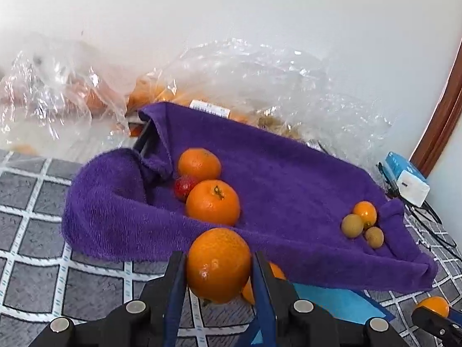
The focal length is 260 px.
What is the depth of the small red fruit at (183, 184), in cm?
22.8
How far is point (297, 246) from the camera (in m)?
0.170
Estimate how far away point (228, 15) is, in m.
0.358
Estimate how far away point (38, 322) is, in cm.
10.2
